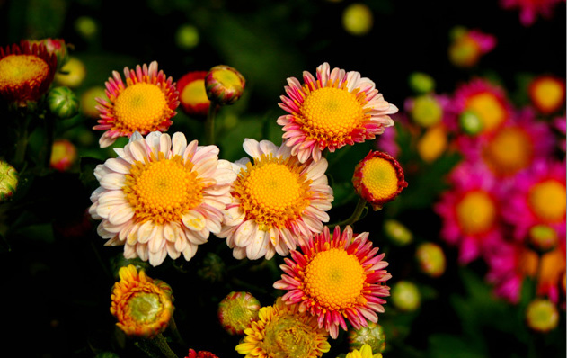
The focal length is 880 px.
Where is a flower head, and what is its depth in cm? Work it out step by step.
Pixel: (161, 197)
Endpoints: (96, 219), (231, 170)
Size in the image = √((231 - 96)² + (219 - 170)²) = 144 px
Physical size ≈ 4.0 cm
Depth = focal length × physical size / size in the image = 880 × 4.0 / 144 = 24.4 cm
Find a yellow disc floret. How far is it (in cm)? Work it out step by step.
Pixel: (163, 189)
Endpoints: (125, 192), (201, 185)
Size in the image = √((201 - 125)² + (192 - 185)²) = 76 px
Physical size ≈ 2.2 cm
Depth = focal length × physical size / size in the image = 880 × 2.2 / 76 = 25.5 cm
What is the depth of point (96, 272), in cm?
28.5
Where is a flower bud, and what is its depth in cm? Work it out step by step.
Pixel: (238, 312)
Endpoints: (224, 328), (252, 295)
Size in the image = √((252 - 224)² + (328 - 295)²) = 43 px
Physical size ≈ 1.2 cm
Depth = focal length × physical size / size in the image = 880 × 1.2 / 43 = 24.6 cm
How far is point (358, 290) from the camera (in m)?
0.250
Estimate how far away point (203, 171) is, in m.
0.248
